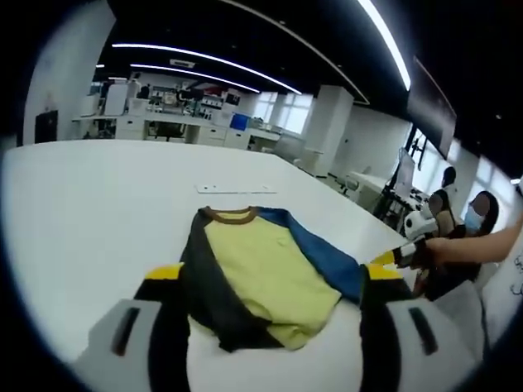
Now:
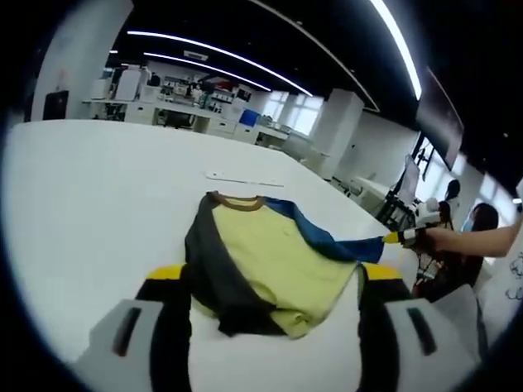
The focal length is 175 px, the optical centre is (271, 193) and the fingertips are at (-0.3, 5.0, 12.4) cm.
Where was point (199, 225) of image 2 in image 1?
[193, 244]
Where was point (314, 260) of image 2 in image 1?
[309, 270]
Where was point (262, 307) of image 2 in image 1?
[258, 324]
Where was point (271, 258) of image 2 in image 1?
[265, 272]
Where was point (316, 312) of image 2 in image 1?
[313, 323]
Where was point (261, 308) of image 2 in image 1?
[256, 325]
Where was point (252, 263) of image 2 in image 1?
[246, 280]
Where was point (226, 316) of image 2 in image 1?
[225, 335]
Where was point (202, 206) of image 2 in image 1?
[194, 224]
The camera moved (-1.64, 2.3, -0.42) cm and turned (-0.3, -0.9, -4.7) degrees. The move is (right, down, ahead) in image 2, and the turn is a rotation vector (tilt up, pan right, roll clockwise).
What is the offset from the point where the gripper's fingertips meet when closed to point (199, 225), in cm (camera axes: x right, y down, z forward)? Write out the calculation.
In image 1: (193, 244)
Lens distortion: too large to triangulate
Estimated depth: about 27.8 cm
Right of the camera: about -12.3 cm
Down from the camera: about 5.5 cm
From the fingertips = (right, down, depth) - fingertips = (-12.3, 5.5, 27.8) - (-0.3, 5.0, 12.4) = (-12.0, 0.5, 15.4) cm
Between the fingers? no
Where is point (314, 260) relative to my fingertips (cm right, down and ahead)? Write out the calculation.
In image 1: (309, 270)
Lens distortion: too large to triangulate
Estimated depth: about 32.7 cm
Right of the camera: about 8.5 cm
Down from the camera: about 13.4 cm
From the fingertips = (right, down, depth) - fingertips = (8.5, 13.4, 32.7) - (-0.3, 5.0, 12.4) = (8.8, 8.4, 20.3) cm
Between the fingers? no
